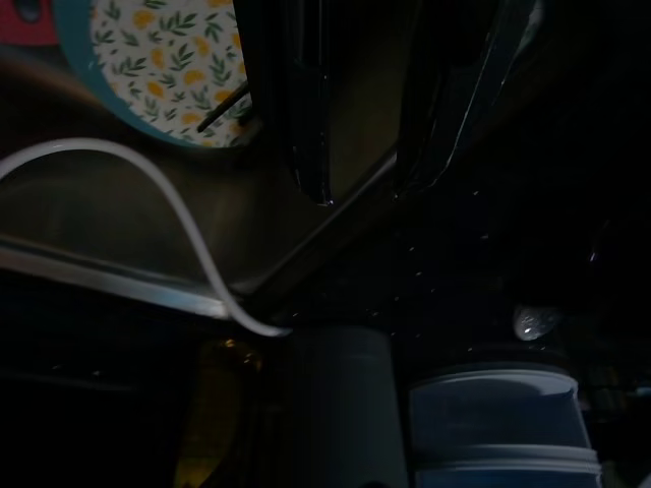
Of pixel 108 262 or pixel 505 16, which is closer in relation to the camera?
pixel 505 16

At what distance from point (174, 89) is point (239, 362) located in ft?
1.00

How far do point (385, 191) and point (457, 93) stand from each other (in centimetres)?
20.0

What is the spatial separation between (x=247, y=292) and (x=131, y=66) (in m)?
0.24

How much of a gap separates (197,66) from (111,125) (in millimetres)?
119

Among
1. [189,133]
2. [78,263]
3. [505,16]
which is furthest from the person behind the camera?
[189,133]

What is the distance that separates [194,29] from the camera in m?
0.36

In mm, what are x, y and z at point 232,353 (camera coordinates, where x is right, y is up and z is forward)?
(-109, -118, 464)

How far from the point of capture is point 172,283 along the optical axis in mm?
408

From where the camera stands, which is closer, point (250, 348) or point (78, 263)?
point (78, 263)

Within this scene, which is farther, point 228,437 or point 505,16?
point 228,437

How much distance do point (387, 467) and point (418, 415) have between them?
0.661 ft

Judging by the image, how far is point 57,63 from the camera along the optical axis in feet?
1.25

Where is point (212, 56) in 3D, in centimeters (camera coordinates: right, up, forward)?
(-11.0, 18.6, 38.1)

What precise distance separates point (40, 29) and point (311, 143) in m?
0.41

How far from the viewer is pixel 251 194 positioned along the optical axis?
44.1 centimetres

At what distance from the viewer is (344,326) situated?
0.40 metres

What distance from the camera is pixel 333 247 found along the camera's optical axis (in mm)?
324

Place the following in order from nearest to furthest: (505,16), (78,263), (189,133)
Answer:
(505,16) → (78,263) → (189,133)

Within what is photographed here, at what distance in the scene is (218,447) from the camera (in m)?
0.43

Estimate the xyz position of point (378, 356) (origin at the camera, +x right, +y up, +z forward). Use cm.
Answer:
(5.2, -10.4, 40.0)

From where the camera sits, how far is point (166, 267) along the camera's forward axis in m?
0.41

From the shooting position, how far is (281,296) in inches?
15.38
